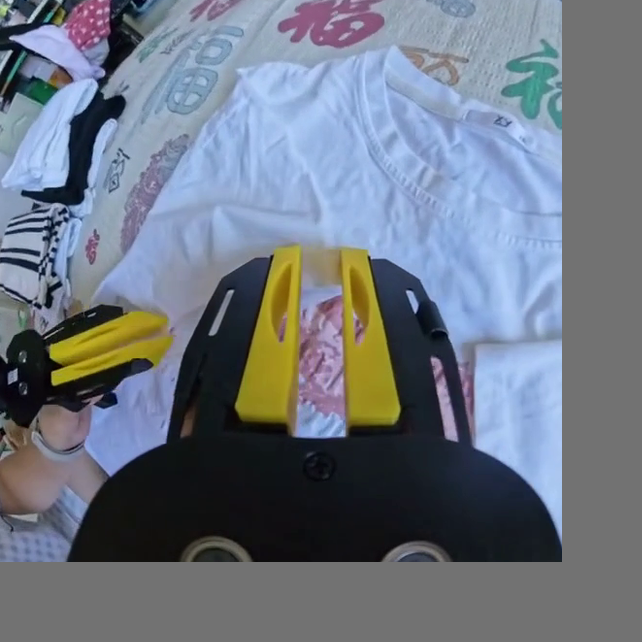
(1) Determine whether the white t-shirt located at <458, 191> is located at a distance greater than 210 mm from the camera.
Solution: No
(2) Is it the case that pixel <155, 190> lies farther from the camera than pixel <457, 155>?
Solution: Yes
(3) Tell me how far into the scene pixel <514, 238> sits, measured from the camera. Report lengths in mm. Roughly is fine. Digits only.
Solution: 104
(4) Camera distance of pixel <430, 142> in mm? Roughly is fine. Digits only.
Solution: 128
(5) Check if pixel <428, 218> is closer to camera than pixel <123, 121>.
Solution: Yes
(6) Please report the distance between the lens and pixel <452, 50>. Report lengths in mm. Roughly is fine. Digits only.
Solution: 120
